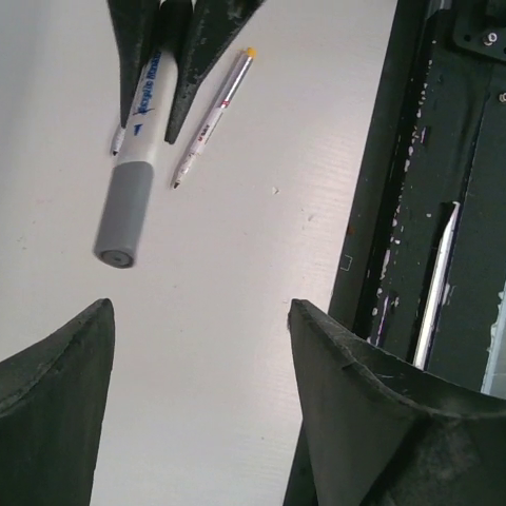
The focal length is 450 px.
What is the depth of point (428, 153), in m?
0.406
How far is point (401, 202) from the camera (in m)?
0.403
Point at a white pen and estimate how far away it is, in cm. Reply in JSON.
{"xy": [247, 55], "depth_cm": 38.0}
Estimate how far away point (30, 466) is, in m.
0.076
